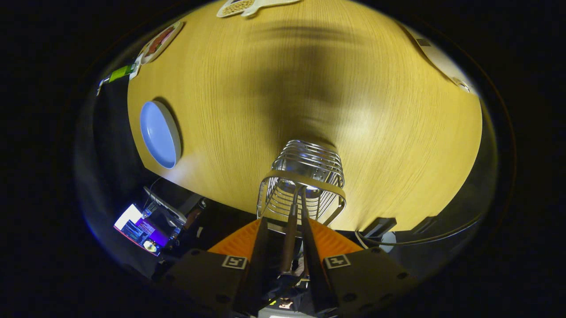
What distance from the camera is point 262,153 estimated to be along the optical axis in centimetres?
22.3

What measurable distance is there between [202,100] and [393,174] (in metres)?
0.331

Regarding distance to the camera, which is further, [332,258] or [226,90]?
[226,90]

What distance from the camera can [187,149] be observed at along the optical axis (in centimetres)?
27.7

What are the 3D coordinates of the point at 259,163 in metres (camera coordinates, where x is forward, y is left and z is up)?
(0.238, 0.044, 0.003)

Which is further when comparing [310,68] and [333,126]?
[333,126]

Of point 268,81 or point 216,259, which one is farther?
point 268,81

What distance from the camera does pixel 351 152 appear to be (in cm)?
17.4

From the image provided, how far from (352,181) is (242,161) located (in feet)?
0.614

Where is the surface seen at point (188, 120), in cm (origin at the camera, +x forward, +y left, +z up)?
(22.8, 19.5, 10.2)

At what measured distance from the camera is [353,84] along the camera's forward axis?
120 millimetres

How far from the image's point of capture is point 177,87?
0.613 ft

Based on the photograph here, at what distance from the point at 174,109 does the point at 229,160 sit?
0.630 ft

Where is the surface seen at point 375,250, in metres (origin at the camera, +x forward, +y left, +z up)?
(0.060, -0.054, -0.059)

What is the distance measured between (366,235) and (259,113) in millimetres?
342

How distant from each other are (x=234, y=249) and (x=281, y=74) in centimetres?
19.8

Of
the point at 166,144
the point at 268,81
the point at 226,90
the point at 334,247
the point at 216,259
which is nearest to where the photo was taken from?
the point at 216,259

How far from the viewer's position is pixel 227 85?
167 mm

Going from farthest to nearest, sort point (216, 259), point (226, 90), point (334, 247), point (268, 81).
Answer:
point (226, 90) → point (268, 81) → point (334, 247) → point (216, 259)

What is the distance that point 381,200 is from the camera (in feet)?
0.670

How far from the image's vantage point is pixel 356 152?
0.171m

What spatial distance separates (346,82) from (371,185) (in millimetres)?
169

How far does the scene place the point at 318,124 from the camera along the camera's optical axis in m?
0.167
